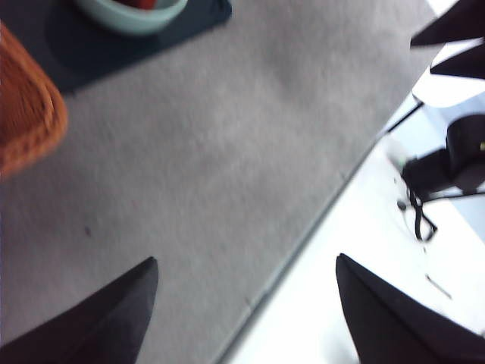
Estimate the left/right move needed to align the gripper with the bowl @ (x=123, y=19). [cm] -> 11.5cm left
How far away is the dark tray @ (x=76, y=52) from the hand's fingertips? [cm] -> Around 30.1cm
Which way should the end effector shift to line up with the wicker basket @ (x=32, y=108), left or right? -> Left
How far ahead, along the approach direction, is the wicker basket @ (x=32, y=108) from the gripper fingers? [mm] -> Around 142mm
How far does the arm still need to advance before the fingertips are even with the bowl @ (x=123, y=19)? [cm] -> Around 24.4cm
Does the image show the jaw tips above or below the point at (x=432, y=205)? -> Below
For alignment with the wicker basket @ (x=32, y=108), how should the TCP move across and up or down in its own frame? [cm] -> 15.3cm left, 3.5cm up
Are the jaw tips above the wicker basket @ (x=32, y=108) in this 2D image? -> No
